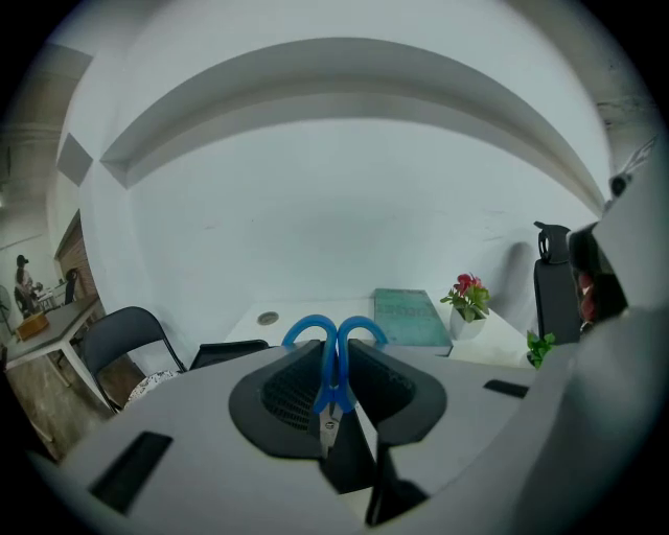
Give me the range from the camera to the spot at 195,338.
23.9 in
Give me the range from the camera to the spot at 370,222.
17.9 in
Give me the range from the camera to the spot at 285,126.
14.0 in
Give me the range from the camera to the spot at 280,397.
2.4 in
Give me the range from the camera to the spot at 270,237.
18.3 in
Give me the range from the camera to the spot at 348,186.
16.5 in
